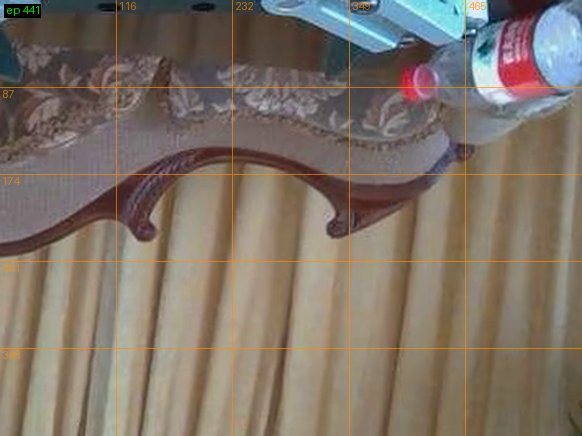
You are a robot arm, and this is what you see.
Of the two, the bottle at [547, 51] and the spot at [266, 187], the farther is the spot at [266, 187].
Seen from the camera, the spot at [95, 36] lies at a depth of 0.64 metres.
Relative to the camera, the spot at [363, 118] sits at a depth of 1.60 metres.
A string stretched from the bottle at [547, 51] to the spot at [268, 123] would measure 1.28 metres.
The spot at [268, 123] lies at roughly 1.74 metres from the camera.
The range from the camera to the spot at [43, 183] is 1.78 metres.
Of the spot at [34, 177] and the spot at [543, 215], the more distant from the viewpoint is the spot at [543, 215].
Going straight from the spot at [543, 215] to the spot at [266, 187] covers 0.98 metres.
